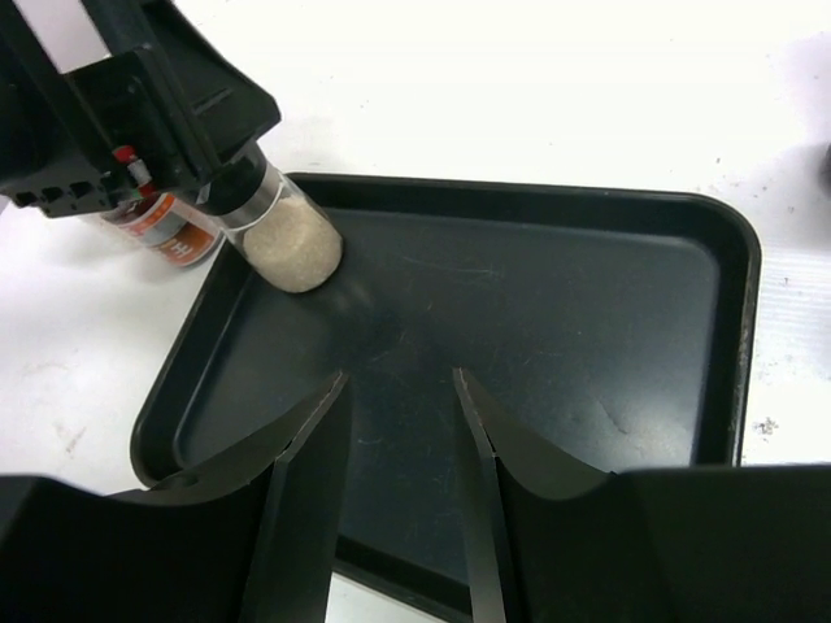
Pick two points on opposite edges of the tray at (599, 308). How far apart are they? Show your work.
Physical size ≈ 34.4 cm
Edge pixels: (156, 383), (743, 417)
Size in pixels = sqrt((743 - 156)^2 + (417 - 383)^2) = 588 px
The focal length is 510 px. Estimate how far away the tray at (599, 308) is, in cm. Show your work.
Depth = focal length * physical size / size in pixels = 510 * 34.4 / 588 = 29.8 cm
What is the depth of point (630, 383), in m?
0.268
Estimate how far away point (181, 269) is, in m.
0.423
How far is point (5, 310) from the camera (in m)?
0.482
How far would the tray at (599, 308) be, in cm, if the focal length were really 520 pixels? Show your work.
Depth = focal length * physical size / size in pixels = 520 * 34.4 / 588 = 30.4 cm
